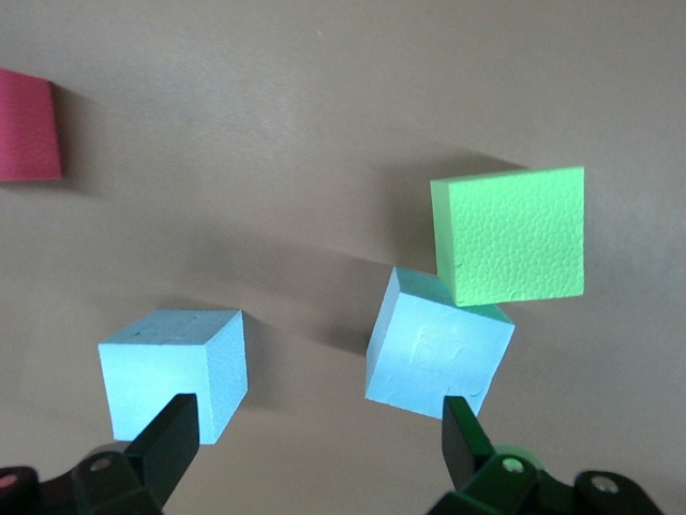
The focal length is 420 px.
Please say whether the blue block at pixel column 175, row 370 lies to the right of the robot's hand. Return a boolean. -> false
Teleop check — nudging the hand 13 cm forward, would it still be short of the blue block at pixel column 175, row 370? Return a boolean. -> false
